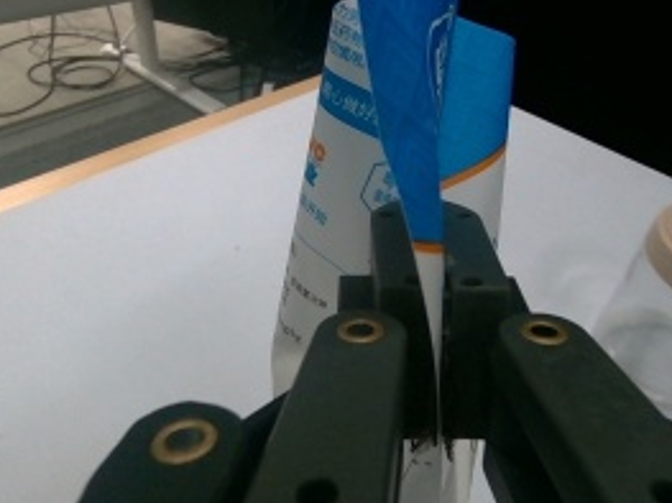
In this picture, how far from the camera is pixel (627, 368)?
=> In camera coordinates, pixel (627, 368) has a depth of 30.5 centimetres.
How much extra distance from the camera does pixel (118, 82) have compared with pixel (292, 208)?
=> Relative to pixel (292, 208), pixel (118, 82) is further back by 150.8 centimetres.
Estimate how far from the lens pixel (565, 294) is.
=> Seen from the camera, pixel (565, 294) lies at a depth of 36.7 centimetres.
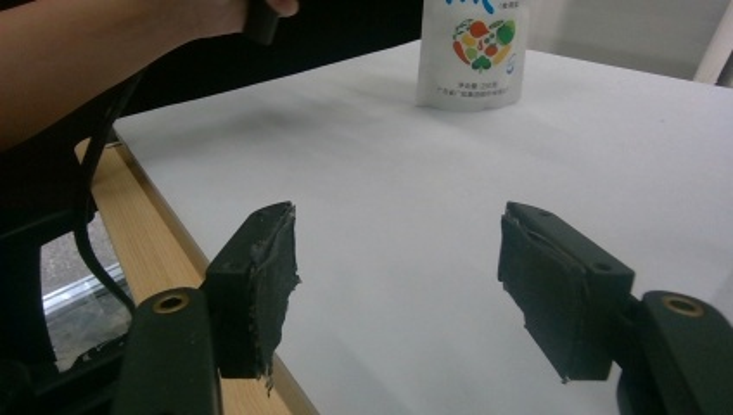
In this picture, how far from the camera is pixel (161, 331)?
=> In camera coordinates, pixel (161, 331) has a depth of 6.0 centimetres.
Estimate how far from the lens pixel (42, 203) is.
=> Seen from the camera, pixel (42, 203) lies at a depth of 33.7 centimetres.
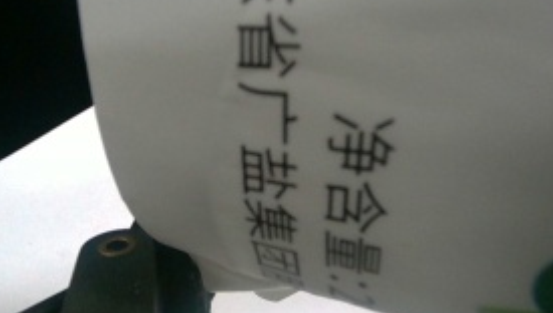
In this picture, how far from the camera is pixel (61, 251)?
=> In camera coordinates, pixel (61, 251) has a depth of 27.2 centimetres.
Estimate how far from the lens pixel (425, 43) is.
=> Seen from the camera, pixel (425, 43) lies at a depth of 4.5 centimetres.
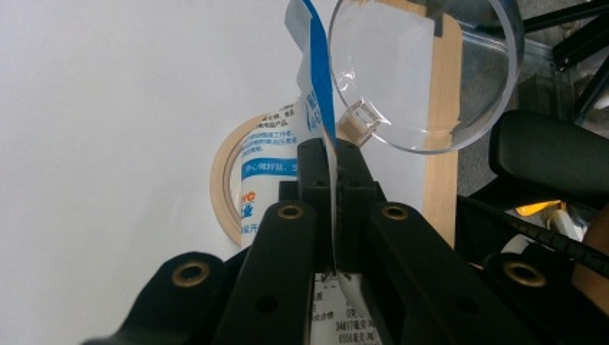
In this picture, how far from the camera is pixel (395, 213)?
=> In camera coordinates, pixel (395, 213) has a depth of 8.0 centimetres.
Estimate how far from the lens pixel (40, 25) is.
=> Seen from the camera, pixel (40, 25) lies at a depth of 25.4 centimetres.
